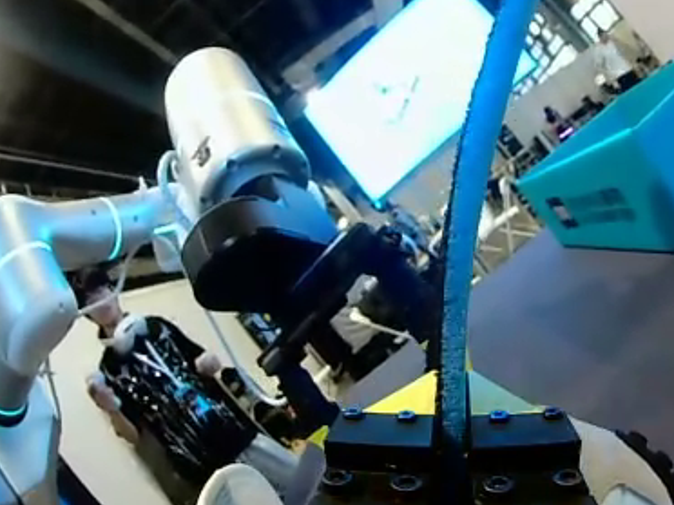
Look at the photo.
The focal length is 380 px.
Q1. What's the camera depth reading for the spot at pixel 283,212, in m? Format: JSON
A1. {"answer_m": 0.22}

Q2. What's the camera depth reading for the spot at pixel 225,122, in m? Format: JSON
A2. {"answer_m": 0.28}

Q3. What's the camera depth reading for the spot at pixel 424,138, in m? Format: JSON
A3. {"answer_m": 1.68}

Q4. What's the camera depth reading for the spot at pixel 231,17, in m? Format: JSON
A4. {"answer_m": 4.49}

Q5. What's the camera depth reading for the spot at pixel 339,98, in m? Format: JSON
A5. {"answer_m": 1.82}

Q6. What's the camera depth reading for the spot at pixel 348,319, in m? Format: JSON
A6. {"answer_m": 3.13}

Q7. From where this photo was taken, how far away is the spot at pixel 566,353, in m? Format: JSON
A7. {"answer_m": 0.31}

